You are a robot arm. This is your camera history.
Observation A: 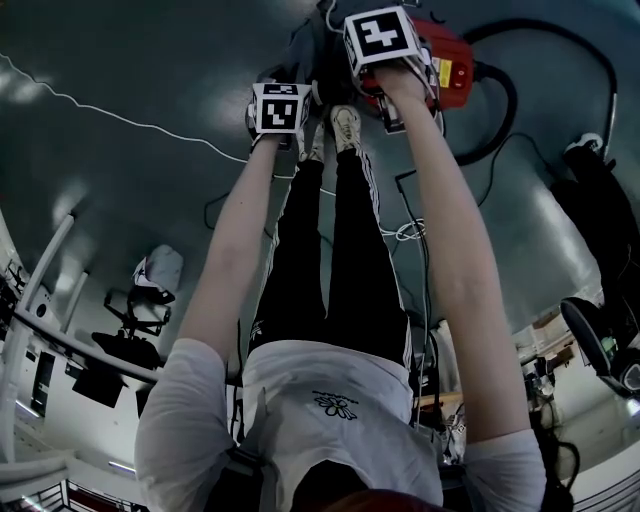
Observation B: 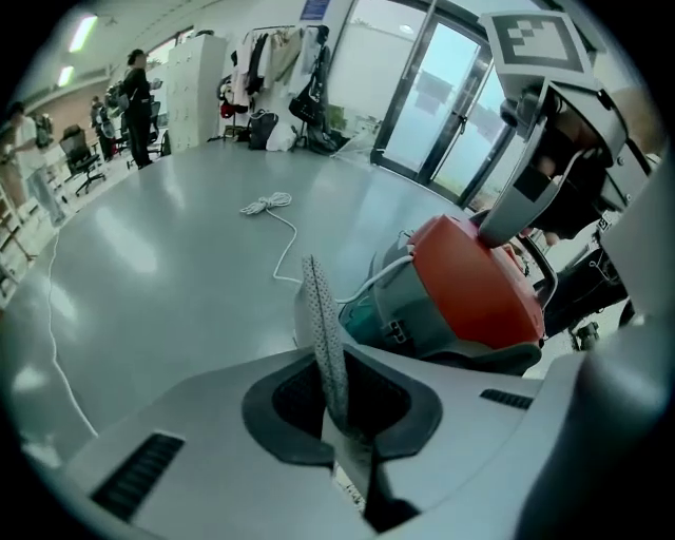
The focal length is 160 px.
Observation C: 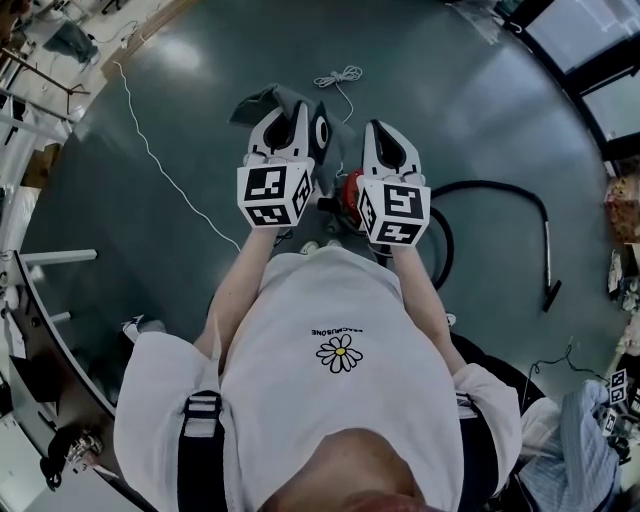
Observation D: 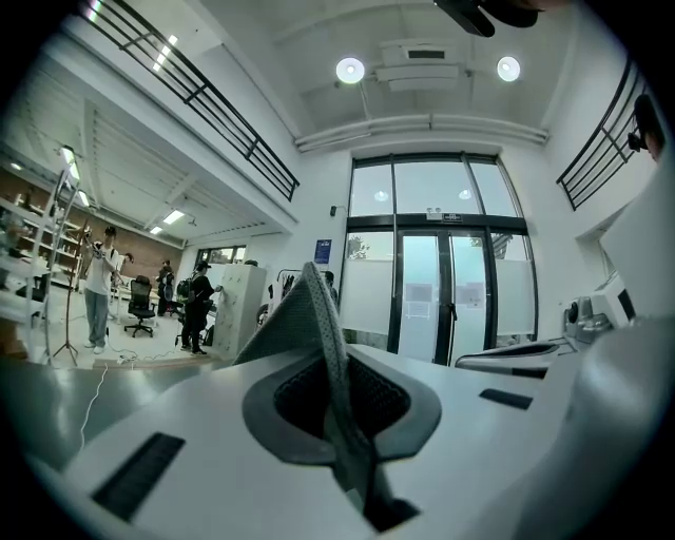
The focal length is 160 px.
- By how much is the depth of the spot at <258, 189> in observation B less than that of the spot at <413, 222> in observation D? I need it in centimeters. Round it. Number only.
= 172
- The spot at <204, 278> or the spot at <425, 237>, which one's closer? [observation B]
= spot at <425, 237>
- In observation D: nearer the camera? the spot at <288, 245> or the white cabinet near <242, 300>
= white cabinet near <242, 300>
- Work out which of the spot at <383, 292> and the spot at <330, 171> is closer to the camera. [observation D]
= spot at <383, 292>
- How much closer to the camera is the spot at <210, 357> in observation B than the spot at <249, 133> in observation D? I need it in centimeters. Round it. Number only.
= 167
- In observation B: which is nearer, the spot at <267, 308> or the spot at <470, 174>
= spot at <267, 308>
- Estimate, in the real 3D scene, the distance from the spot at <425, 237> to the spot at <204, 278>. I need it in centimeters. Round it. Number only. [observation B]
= 61
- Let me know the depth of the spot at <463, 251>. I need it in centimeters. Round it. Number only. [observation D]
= 223
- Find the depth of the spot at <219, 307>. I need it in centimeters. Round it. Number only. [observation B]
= 40
